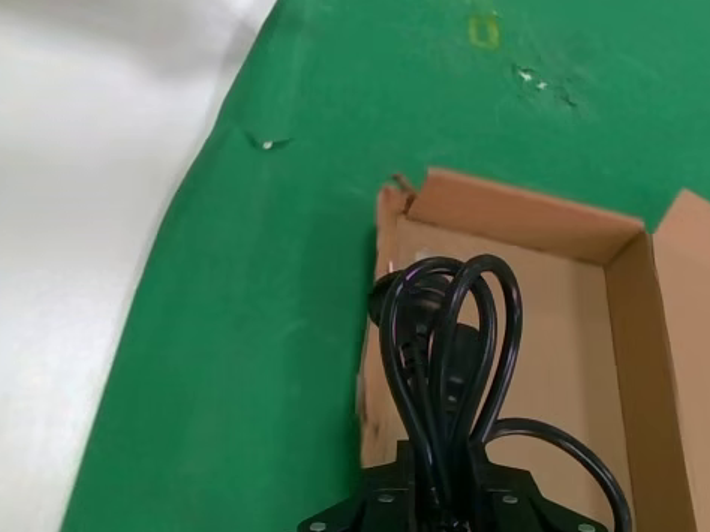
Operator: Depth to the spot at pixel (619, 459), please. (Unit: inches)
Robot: 15.5 in.
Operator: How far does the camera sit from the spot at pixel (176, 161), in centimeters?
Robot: 42.1 cm.
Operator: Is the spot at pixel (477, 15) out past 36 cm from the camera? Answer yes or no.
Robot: Yes.
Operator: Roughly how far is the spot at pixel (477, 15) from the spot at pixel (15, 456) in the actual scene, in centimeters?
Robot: 52.0 cm.
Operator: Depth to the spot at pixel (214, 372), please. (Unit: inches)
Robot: 14.2 in.
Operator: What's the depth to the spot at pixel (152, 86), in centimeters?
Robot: 44.5 cm.
